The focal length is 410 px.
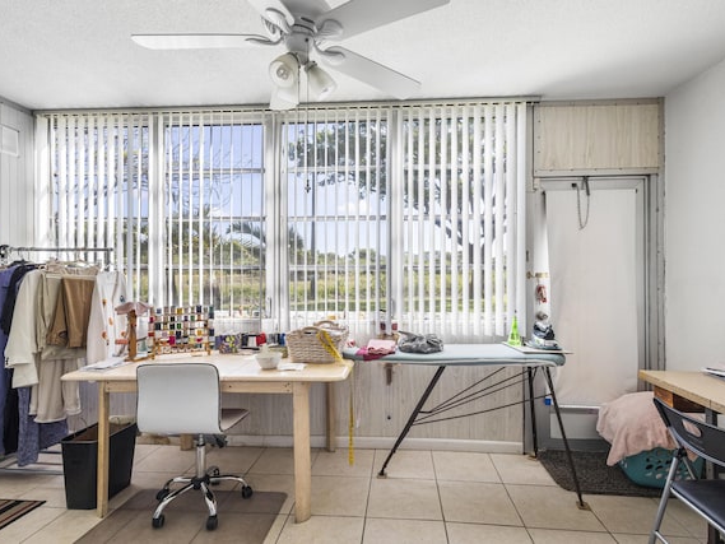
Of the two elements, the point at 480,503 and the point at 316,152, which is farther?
the point at 316,152

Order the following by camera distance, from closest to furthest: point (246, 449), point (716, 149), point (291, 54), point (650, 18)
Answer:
point (291, 54) → point (650, 18) → point (716, 149) → point (246, 449)

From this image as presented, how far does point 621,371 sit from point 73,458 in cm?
389

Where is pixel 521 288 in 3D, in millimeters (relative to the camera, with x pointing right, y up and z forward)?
(1275, -132, 3212)

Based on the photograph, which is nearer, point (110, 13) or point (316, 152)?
point (110, 13)

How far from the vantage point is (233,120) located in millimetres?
3465

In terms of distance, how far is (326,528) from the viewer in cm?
227

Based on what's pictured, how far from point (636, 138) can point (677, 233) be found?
2.69ft

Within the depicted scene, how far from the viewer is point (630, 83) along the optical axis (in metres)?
2.93

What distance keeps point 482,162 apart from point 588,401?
6.93ft

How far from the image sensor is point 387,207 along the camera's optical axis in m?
3.33

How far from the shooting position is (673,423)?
5.74 feet

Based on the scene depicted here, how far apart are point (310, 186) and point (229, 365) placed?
1542mm

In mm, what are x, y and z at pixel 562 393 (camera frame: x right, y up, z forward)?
(1621, -980, 3245)

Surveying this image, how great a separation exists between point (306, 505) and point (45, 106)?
377cm

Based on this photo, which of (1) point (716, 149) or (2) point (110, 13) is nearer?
(2) point (110, 13)

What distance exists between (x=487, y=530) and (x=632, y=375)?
72.0 inches

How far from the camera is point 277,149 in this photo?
3.41 m

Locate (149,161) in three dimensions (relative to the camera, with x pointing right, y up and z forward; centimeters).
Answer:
(-181, 94, 350)

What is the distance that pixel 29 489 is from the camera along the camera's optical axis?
2746 mm

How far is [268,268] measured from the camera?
340 centimetres

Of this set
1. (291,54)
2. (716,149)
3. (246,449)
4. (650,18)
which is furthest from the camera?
(246,449)

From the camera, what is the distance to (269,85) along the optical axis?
3.09m
